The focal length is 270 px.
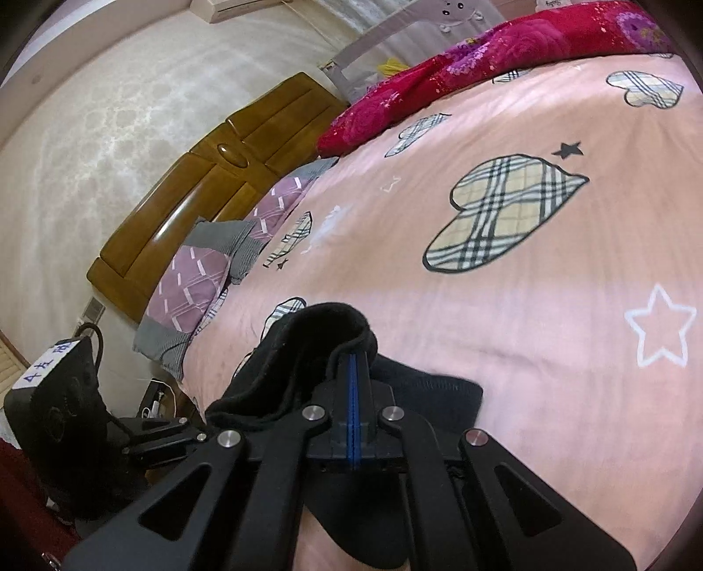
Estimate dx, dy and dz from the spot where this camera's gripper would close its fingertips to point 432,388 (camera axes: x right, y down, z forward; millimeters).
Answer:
(47, 19, 19)

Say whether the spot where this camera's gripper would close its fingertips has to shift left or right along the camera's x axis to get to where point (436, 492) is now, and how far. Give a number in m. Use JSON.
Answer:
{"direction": "right", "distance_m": 0.018}

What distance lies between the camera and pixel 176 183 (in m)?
1.02

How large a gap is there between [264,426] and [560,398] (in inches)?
6.67

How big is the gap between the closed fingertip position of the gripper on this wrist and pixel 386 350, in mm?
119

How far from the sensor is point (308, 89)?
1.44 m

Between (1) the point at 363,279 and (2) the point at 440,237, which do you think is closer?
(2) the point at 440,237

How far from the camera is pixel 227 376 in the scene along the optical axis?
46.3 centimetres

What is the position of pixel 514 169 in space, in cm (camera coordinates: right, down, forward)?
(20.4, -15.5, 26.9)

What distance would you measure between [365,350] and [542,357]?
4.54 inches

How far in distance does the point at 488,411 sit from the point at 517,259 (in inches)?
5.08

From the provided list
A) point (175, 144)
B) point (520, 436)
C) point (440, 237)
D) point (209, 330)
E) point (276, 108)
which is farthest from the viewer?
point (276, 108)

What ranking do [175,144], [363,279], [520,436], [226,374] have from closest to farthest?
[520,436] < [363,279] < [226,374] < [175,144]

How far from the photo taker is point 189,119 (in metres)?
1.04

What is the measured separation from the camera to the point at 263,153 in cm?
128.8

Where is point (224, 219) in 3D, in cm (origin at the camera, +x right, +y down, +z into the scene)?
(-59.7, -35.3, 116.7)

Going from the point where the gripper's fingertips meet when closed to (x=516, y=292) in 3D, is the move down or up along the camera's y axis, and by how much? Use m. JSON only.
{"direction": "up", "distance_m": 0.038}

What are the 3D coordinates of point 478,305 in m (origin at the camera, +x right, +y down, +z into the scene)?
(0.103, 0.009, 0.202)

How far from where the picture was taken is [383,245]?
0.39 metres

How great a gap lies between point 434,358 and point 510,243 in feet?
0.41

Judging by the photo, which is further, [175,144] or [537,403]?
[175,144]

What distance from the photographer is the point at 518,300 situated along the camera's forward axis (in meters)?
0.18

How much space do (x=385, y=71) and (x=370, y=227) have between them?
1616mm

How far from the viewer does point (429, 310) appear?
9.35 inches

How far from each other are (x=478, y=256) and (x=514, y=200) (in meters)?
0.09

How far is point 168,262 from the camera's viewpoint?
1.00 metres
